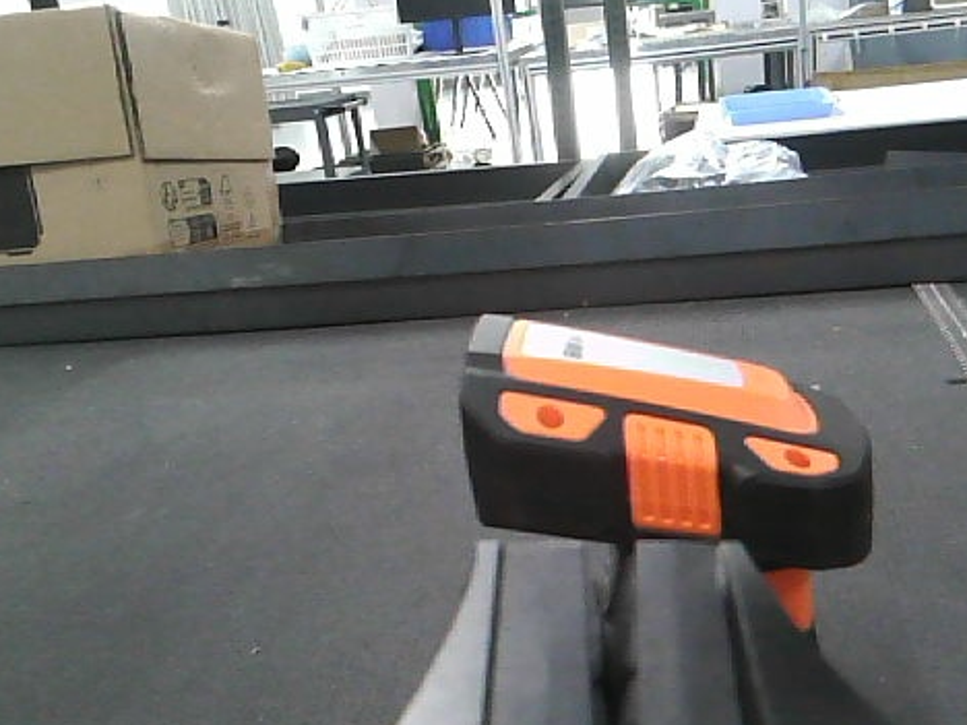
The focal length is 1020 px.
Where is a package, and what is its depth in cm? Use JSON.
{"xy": [116, 141], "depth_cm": 92.5}
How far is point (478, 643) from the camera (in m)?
0.10
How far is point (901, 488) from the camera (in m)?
0.54
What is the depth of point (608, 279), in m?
0.89
